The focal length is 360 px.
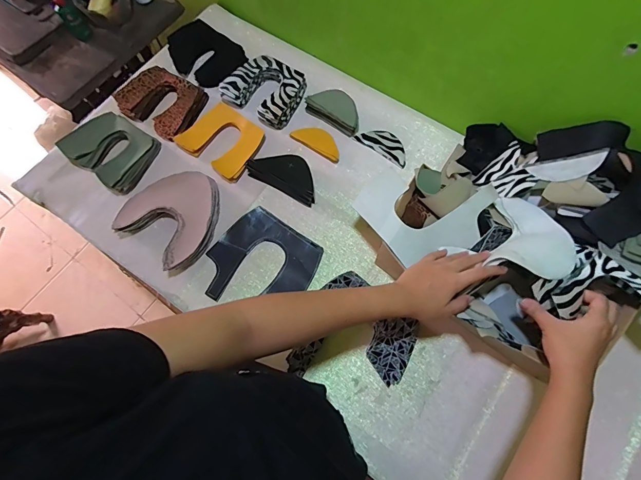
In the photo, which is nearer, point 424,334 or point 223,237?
point 424,334

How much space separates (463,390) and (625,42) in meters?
0.51

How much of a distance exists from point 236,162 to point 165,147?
168 millimetres

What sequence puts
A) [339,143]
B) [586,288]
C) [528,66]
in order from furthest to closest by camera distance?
[339,143] > [528,66] > [586,288]

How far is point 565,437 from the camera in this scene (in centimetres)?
36.3

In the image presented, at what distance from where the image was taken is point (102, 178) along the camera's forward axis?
0.68 m

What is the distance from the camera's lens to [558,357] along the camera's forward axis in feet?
1.37

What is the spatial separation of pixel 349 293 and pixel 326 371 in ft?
0.69

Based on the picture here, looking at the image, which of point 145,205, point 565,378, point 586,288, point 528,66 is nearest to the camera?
point 565,378

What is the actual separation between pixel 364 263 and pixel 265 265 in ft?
0.59

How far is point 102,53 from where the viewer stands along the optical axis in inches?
34.72

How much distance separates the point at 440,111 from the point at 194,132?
19.72 inches

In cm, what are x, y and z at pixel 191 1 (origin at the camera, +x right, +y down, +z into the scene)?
(-35.0, -64.7, 96.2)

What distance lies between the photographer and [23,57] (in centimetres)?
85.7

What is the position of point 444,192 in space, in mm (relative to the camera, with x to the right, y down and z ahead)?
(188, -72, 540)

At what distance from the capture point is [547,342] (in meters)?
0.43

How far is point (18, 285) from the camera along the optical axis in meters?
1.50

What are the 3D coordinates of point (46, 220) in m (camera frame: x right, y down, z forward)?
(-1.198, -0.084, 1.556)

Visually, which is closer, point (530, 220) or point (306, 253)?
point (530, 220)

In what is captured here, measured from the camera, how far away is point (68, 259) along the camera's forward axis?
151.2cm

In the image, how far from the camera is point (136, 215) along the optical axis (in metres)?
0.64

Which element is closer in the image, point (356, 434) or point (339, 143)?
point (356, 434)

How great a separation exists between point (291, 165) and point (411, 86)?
292 millimetres
